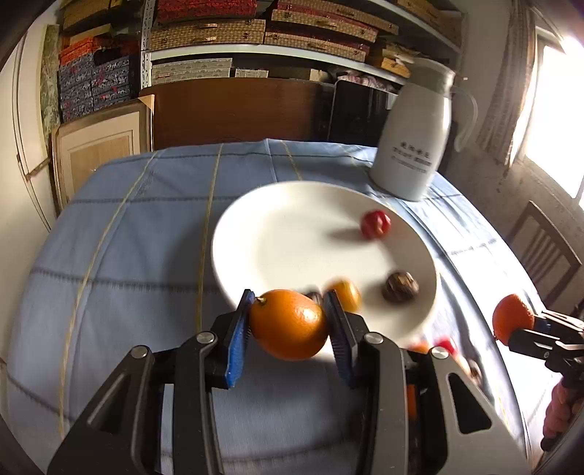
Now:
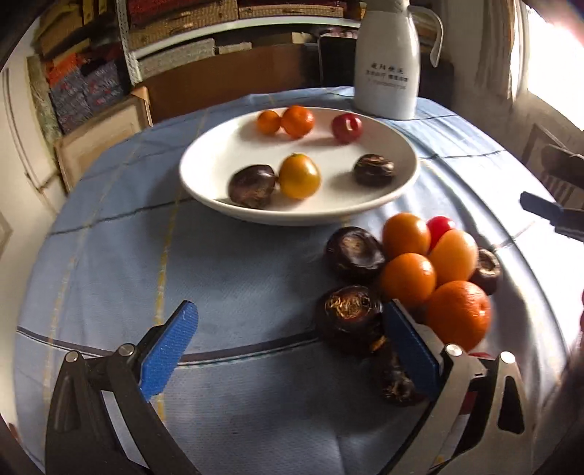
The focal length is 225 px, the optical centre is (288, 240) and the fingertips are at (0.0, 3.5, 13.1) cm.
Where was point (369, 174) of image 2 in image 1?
[398, 296]
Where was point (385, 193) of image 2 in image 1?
[411, 321]
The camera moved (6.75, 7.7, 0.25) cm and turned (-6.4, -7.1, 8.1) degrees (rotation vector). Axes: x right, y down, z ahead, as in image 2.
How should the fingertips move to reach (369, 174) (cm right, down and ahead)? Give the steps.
In image 1: (398, 296)
Lens distortion: too large to triangulate
Depth ≈ 19.0 cm
Right of the camera ≈ 7.4 cm
Down from the camera ≈ -6.0 cm
Offset = (right, down, depth) − fingertips = (7.4, -6.0, 19.0) − (0.0, 3.5, 13.1) = (7.4, -9.5, 5.9) cm
Between the fingers? no
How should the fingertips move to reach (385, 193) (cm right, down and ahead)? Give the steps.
In image 1: (411, 321)
Lens distortion: too large to triangulate
Depth ≈ 18.6 cm
Right of the camera ≈ 8.7 cm
Down from the camera ≈ -4.2 cm
Offset = (right, down, depth) − fingertips = (8.7, -4.2, 18.6) − (0.0, 3.5, 13.1) = (8.7, -7.7, 5.5) cm
Between the fingers? no
